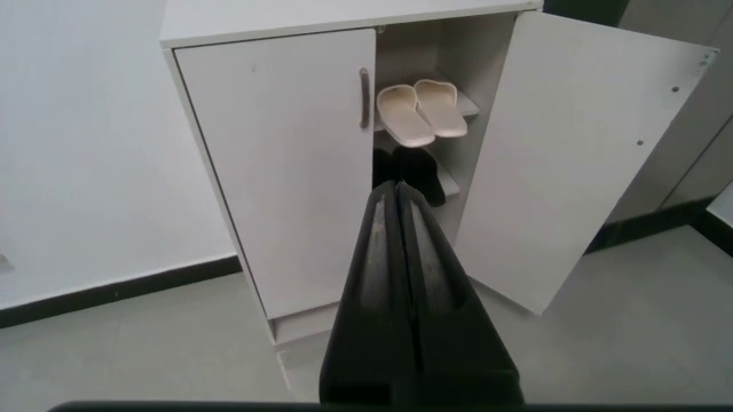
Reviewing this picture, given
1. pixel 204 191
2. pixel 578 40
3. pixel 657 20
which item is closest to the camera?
pixel 578 40

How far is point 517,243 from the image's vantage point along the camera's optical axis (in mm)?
827

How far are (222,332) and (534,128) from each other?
0.92 meters

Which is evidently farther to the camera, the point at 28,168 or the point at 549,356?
the point at 549,356

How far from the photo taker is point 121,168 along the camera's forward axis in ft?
2.73

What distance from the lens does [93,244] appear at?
0.95 meters

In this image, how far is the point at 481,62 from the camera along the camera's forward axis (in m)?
0.71

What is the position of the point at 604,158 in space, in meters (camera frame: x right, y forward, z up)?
(0.398, 0.622, 0.088)

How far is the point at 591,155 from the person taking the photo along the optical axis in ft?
2.07

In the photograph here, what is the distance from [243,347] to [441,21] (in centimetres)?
94.4

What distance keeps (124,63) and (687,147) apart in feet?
4.50

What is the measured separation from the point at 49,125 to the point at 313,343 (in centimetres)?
76.5

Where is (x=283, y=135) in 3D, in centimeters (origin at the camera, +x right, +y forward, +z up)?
(-12.1, 55.8, 11.2)

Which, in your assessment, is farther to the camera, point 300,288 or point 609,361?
point 609,361

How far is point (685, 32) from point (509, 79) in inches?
15.30

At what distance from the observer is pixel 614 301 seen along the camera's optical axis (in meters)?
1.14

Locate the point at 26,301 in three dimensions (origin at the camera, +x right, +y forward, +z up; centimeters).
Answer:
(-90.6, 100.1, -24.3)

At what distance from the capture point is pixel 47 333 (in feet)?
3.35

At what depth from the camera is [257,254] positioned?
71.2 centimetres

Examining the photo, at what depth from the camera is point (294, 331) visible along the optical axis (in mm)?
1012

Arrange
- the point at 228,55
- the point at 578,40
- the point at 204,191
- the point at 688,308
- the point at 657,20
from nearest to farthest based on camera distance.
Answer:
the point at 228,55 → the point at 578,40 → the point at 657,20 → the point at 204,191 → the point at 688,308

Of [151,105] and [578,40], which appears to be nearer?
[578,40]

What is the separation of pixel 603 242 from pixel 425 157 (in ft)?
2.41
